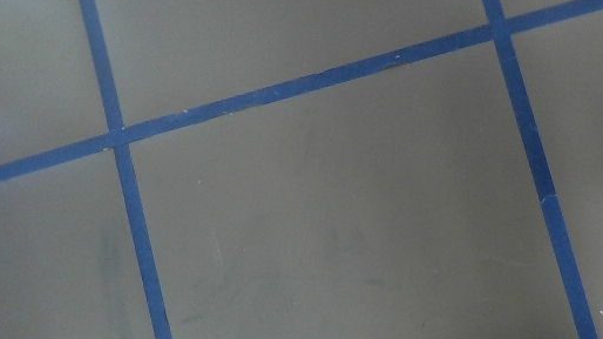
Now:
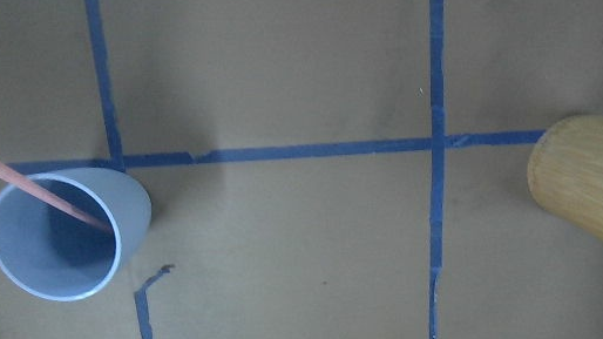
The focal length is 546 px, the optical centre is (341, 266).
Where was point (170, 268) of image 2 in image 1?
out of view
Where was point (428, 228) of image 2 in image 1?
out of view
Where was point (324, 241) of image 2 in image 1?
out of view
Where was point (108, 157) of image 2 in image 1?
out of view
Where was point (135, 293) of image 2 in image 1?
out of view
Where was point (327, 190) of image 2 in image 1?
out of view
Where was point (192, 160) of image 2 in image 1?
out of view
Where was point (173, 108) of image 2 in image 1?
out of view
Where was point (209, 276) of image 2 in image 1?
out of view
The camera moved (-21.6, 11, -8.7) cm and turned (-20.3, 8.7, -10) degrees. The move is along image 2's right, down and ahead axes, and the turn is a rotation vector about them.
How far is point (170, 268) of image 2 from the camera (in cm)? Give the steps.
Match in image 1: out of view, so can't triangulate
Estimated depth ~ 44.5 cm
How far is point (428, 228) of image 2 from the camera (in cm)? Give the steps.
Match in image 1: out of view, so can't triangulate
Estimated depth ~ 44.2 cm
